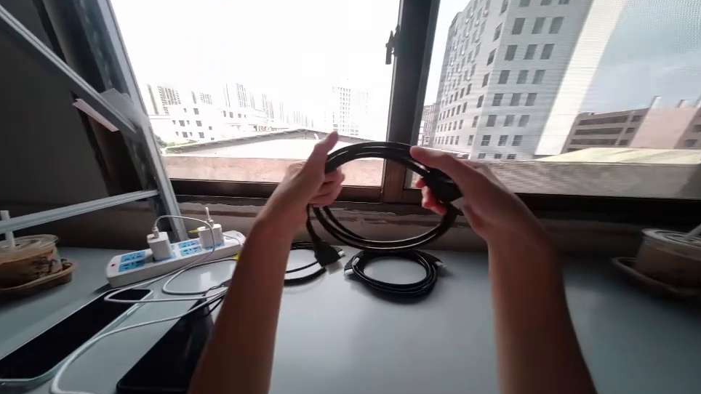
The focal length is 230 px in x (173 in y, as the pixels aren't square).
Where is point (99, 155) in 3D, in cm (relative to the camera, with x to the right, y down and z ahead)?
(-64.8, -14.3, 58.2)

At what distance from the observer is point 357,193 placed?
0.56 metres

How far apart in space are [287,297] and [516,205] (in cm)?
41.7

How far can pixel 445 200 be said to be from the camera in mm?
188

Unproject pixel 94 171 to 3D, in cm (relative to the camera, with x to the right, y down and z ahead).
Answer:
(-68.0, -8.8, 59.7)

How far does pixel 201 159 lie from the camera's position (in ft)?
7.38

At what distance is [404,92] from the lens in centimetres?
46.4

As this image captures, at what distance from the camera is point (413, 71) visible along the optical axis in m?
0.45

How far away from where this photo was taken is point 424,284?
383 millimetres

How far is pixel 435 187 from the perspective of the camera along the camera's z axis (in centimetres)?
18.6

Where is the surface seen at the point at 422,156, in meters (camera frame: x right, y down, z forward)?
(0.053, -0.040, 0.169)

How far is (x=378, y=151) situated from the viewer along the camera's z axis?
7.81 inches

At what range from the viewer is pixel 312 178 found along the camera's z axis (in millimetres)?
200
